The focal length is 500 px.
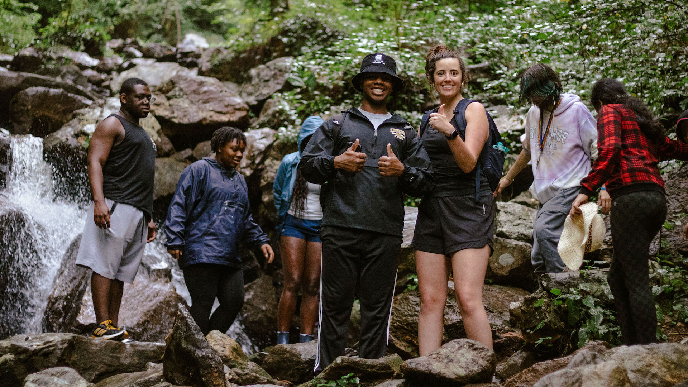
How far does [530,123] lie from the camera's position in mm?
4254

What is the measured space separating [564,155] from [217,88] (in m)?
8.03

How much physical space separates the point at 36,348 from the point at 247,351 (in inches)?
137

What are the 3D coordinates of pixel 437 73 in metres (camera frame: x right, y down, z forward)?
(0.63, -0.81, 3.39)

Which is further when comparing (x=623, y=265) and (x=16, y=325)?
(x=16, y=325)

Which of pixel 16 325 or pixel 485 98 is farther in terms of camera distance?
pixel 485 98

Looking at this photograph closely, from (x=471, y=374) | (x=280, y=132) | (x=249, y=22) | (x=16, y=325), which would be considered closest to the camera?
(x=471, y=374)

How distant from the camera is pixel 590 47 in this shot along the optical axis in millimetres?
6500

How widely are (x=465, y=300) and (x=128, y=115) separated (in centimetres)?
337

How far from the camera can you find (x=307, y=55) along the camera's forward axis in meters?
10.2

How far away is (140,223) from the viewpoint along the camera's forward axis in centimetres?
446

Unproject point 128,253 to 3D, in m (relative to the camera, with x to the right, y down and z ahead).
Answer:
(-1.89, 0.52, 4.39)

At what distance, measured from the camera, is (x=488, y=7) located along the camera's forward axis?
40.1ft

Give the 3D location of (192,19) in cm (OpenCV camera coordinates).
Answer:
(-622, -715, 2062)

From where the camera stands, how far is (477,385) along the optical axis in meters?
2.57

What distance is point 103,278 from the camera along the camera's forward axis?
13.5ft

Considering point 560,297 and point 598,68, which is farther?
point 598,68

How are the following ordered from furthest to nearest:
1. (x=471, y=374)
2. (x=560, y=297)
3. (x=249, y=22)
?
(x=249, y=22) > (x=560, y=297) > (x=471, y=374)

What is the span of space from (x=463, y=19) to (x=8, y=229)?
994cm

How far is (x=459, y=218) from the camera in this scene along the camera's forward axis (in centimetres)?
315

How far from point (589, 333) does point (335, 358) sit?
72.8 inches

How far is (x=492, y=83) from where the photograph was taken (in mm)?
7543

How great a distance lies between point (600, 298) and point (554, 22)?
4.99 meters
